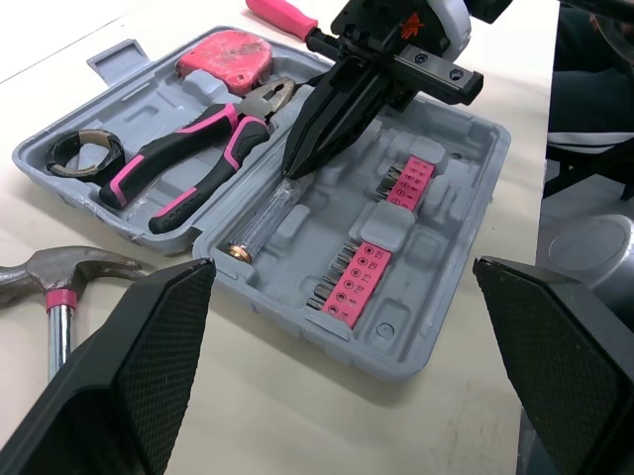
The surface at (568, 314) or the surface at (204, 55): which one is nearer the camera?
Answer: The surface at (568, 314)
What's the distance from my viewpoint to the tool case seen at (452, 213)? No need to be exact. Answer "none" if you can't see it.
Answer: 213 mm
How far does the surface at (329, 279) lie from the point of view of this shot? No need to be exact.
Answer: 187 mm
